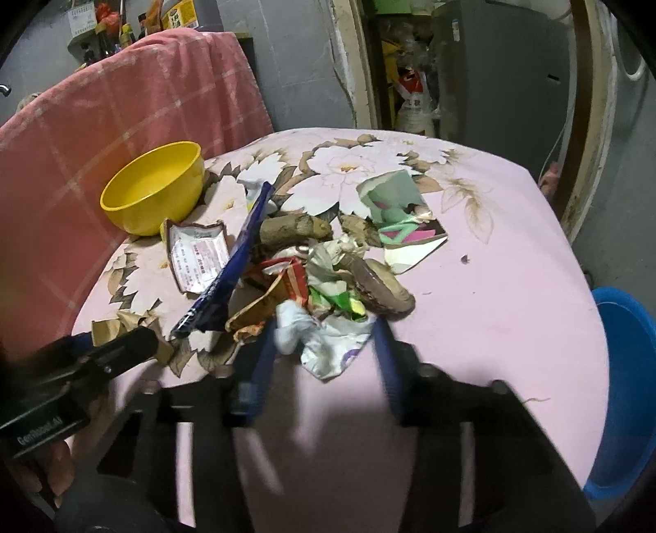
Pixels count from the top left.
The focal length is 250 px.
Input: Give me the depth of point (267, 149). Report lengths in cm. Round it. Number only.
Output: 27
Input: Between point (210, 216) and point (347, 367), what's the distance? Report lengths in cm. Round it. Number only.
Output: 21
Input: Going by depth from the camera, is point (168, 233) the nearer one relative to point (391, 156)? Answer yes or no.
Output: Yes
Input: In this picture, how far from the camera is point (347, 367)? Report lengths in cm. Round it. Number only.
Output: 11
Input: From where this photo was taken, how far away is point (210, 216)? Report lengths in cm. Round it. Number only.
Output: 24
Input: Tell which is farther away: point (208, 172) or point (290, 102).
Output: point (290, 102)
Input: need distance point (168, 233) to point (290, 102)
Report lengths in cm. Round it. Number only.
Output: 54
